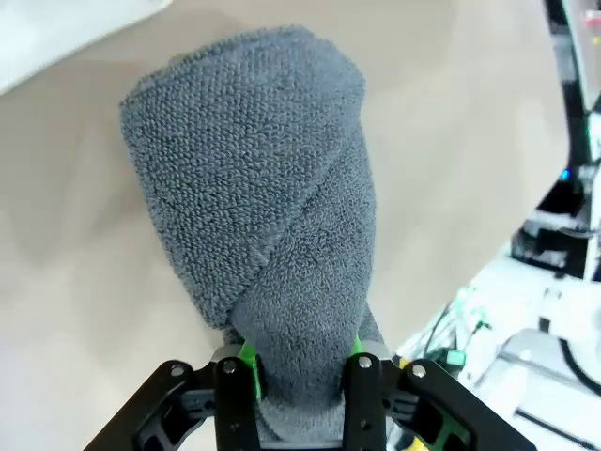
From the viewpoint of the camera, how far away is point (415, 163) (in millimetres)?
284

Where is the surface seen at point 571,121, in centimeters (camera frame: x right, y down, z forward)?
(110.4, -44.4, 101.5)

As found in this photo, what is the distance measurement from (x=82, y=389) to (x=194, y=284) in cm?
15.1

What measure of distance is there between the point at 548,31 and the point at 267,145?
0.715 m

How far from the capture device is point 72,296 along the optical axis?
16.6 centimetres

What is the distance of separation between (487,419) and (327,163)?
0.090m

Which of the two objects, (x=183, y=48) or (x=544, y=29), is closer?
(x=183, y=48)

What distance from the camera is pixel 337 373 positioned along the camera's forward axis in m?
0.109

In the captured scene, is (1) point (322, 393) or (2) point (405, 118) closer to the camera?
(1) point (322, 393)

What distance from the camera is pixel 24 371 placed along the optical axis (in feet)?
0.499

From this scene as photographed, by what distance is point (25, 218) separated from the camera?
5.70 inches

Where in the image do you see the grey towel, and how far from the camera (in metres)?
[264, 216], 0.102 metres

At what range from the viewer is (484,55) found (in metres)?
0.323

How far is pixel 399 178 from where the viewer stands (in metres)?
0.276

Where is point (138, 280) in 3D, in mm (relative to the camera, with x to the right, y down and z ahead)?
(-96, 29, 186)

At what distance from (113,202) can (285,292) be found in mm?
123

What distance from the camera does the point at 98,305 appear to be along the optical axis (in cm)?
17.5

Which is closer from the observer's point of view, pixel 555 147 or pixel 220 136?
pixel 220 136
